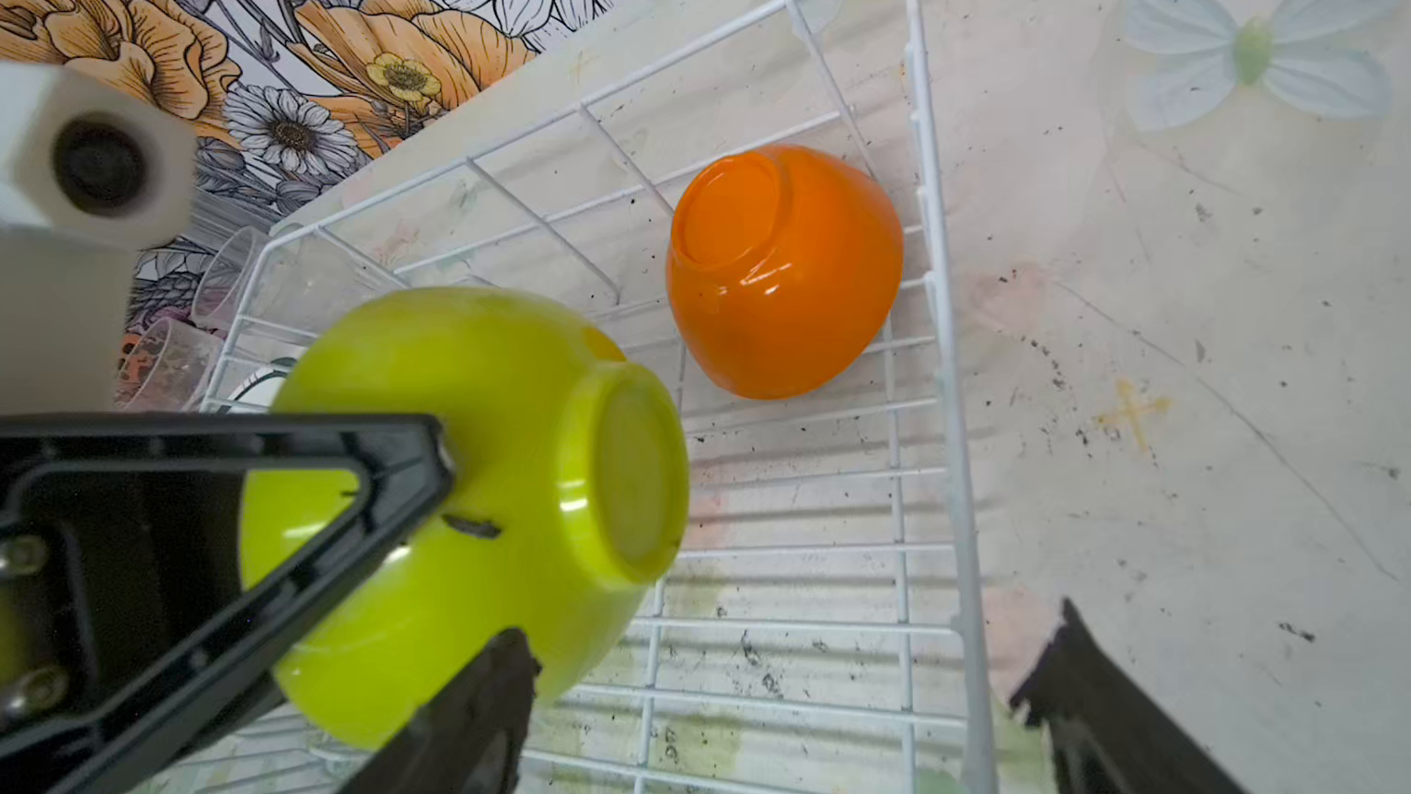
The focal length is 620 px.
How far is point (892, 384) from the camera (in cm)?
27.8
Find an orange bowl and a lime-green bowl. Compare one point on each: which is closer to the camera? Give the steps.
Orange bowl: at (787, 227), depth ≈ 24.5 cm
Lime-green bowl: at (560, 420), depth ≈ 13.7 cm
Compare the depths: 13.7 < 24.5
Answer: lime-green bowl
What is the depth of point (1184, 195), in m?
0.251
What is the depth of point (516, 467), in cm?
13.0
